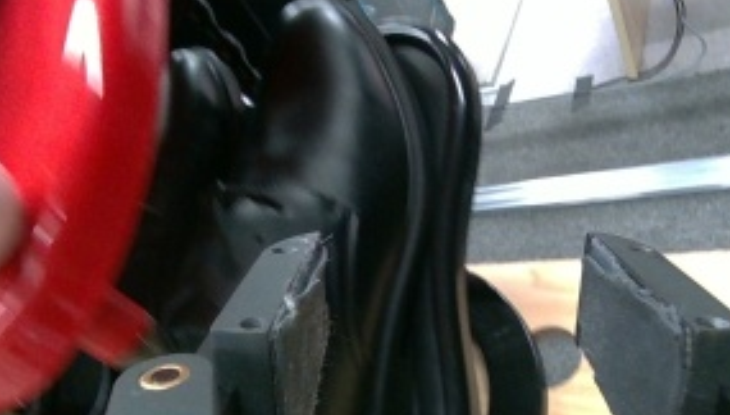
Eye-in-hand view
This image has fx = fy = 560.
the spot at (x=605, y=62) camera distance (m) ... 1.55
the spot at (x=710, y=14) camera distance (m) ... 1.46
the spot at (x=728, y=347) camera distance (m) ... 0.06
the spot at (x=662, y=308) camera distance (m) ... 0.07
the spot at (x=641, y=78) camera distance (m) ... 1.45
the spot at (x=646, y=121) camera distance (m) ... 1.34
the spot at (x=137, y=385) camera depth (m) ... 0.07
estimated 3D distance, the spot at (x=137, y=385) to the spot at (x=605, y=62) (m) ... 1.70
